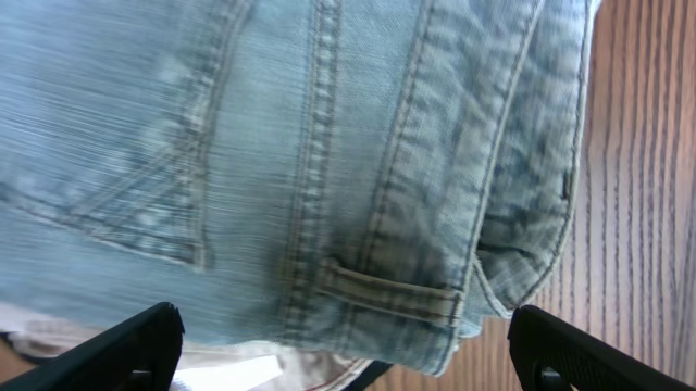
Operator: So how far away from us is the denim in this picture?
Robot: 5.6 inches
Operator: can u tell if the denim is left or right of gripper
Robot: Left
